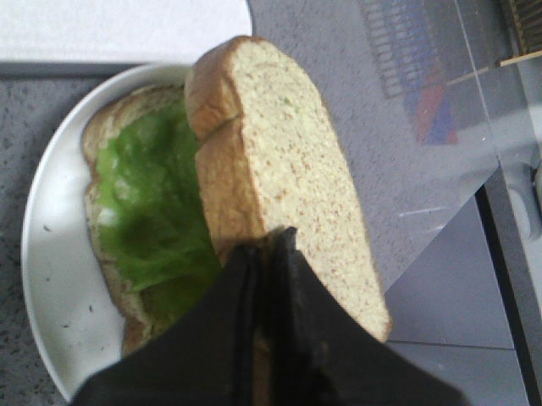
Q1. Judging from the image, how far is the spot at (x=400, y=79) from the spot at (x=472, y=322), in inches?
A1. 26.7 inches

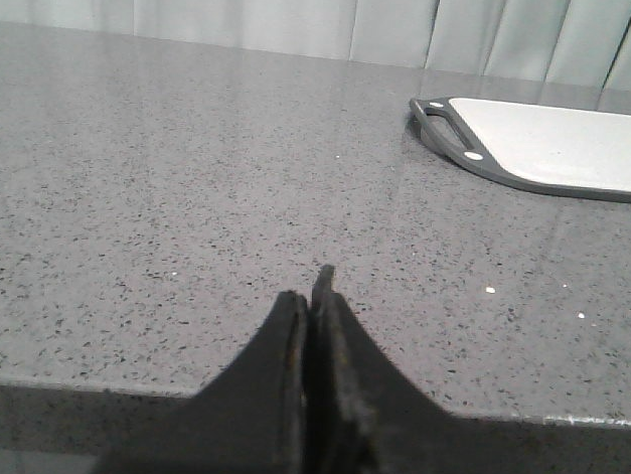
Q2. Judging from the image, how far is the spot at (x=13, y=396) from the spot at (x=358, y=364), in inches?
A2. 5.9 inches

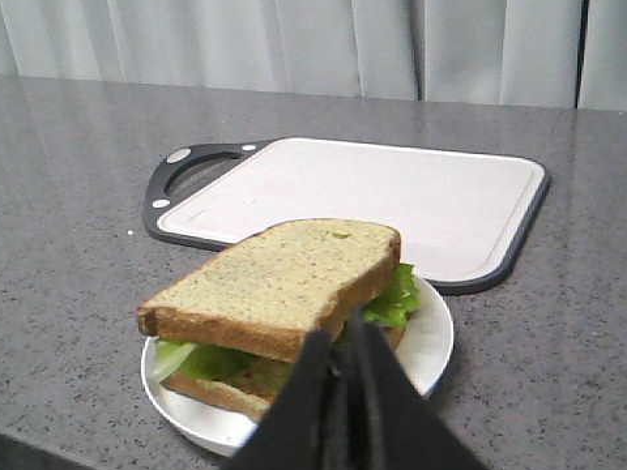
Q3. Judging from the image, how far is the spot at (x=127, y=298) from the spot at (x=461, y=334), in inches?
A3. 9.5 inches

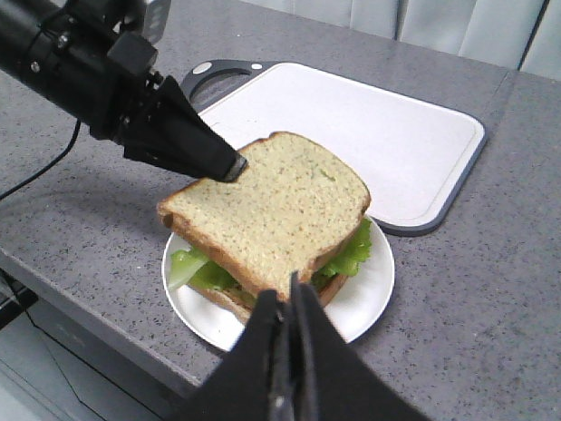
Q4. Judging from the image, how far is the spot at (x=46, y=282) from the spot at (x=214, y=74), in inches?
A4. 14.1 inches

